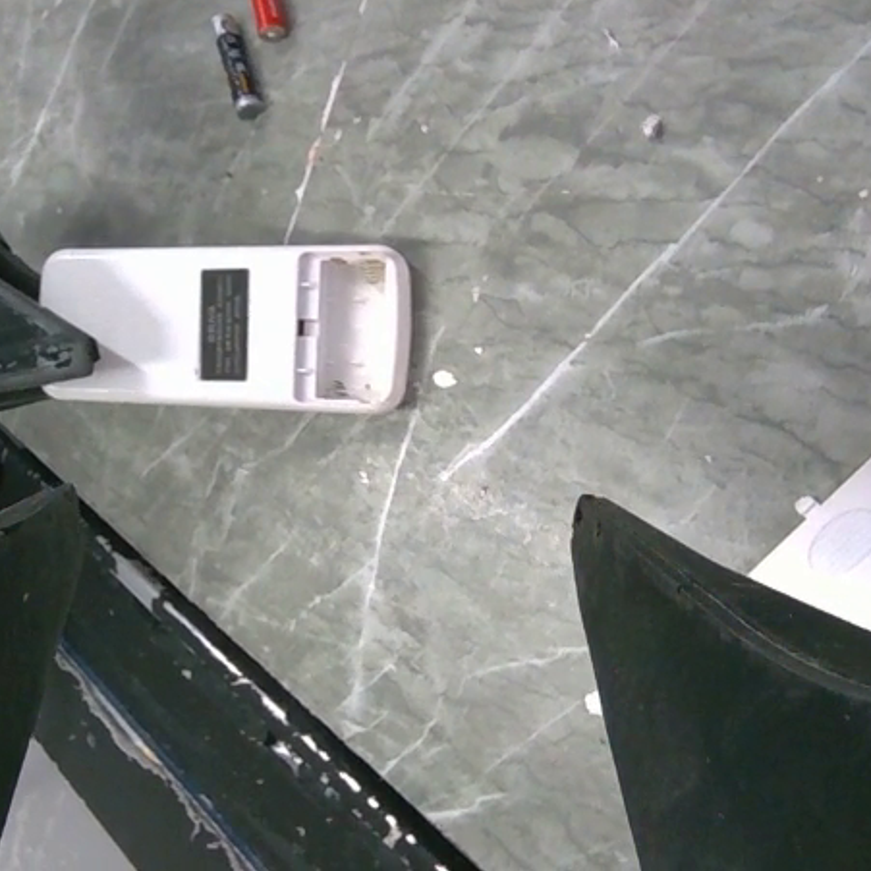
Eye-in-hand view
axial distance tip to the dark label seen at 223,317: 120 millimetres
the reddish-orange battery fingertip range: 225 millimetres
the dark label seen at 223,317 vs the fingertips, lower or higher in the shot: higher
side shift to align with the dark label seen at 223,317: 38 millimetres to the left
